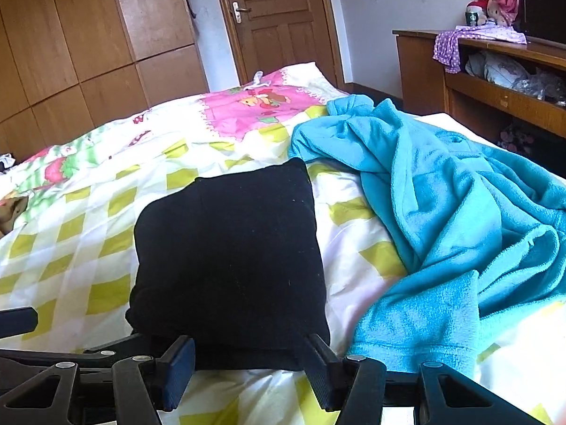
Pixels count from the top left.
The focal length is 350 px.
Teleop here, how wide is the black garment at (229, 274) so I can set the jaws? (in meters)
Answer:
0.163 meters.
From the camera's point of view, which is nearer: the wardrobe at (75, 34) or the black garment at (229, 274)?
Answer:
The black garment.
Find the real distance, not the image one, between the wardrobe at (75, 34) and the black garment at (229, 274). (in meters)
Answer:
2.353 meters.
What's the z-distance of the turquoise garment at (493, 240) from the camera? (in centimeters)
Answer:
25.2 centimeters.
